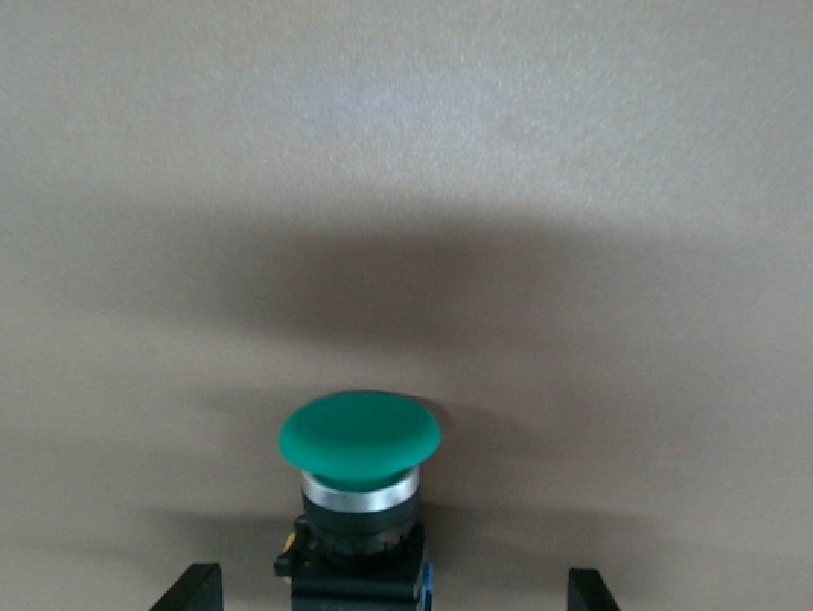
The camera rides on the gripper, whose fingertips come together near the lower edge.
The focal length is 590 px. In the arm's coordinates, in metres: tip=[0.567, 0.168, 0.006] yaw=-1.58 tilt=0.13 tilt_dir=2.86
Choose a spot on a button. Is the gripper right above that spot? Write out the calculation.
Button: at (357, 534)
Spot straight below the gripper: (400, 582)
Gap right in the picture ≈ -0.007 m
Gap up in the picture ≈ 0.027 m
Picture right, in the arm's axes = (cos(yaw), sin(yaw)) = (cos(-1.58), sin(-1.58)) = (-0.009, -1.000)
Picture up, in the arm's axes = (-sin(yaw), cos(yaw)) = (1.000, -0.009)
Move = gap right × picture right + gap up × picture up = -0.007 × (-0.009, -1.000) + 0.027 × (1.000, -0.009) = (0.027, 0.007) m
Goal = tip + move = (0.567, 0.168) + (0.027, 0.007) = (0.594, 0.175) m
Length of the move = √(0.027² + 0.007²) = 0.028 m
Lined up (within 0.02 m)? 0.028 ≥ 0.02, so no
